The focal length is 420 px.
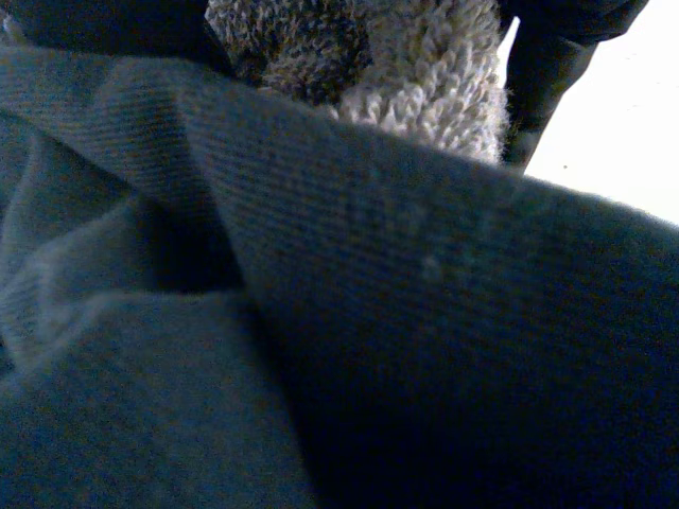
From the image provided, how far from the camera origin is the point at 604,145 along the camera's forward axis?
1.692 feet

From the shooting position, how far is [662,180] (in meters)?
0.49

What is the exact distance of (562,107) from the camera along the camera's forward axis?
534 mm

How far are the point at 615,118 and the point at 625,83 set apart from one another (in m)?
0.05

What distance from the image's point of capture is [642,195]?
496mm

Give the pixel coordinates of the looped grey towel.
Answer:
[424, 64]

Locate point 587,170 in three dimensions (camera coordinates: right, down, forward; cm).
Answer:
(31.1, -10.0, 51.3)

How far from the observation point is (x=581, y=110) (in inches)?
20.86

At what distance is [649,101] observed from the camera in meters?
0.52

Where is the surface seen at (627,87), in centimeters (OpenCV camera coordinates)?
(37.1, -20.8, 52.6)

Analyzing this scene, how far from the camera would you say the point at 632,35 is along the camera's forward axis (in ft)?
1.77

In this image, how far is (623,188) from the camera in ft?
1.64
